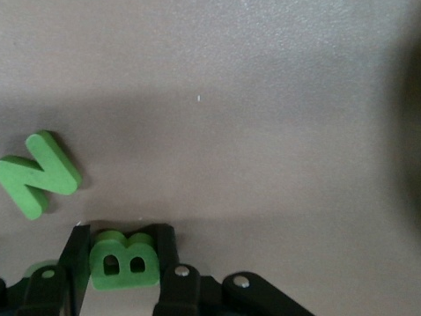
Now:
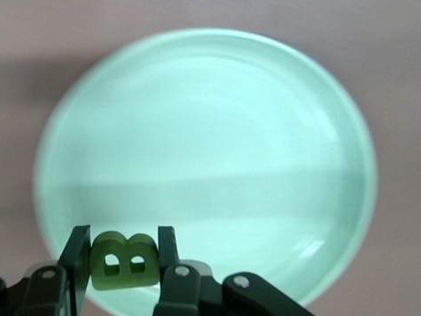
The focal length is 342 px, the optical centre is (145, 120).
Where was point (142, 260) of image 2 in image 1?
moved
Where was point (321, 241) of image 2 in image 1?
out of view
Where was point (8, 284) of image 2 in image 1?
on the gripper
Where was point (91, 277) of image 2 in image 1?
on the gripper
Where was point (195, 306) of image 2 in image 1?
on the gripper
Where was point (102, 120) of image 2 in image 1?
out of view
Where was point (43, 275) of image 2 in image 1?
on the gripper
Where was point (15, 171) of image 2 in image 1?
[348, 103]
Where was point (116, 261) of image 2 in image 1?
moved
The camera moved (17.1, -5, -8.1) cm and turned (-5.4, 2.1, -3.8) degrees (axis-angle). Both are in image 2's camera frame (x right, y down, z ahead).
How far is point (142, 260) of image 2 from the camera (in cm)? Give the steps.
Match in image 1: it moved, so can't triangulate
Depth ~ 15.1 cm
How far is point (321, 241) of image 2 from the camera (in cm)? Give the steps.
Match in image 1: out of view, so can't triangulate
Depth ~ 21.7 cm
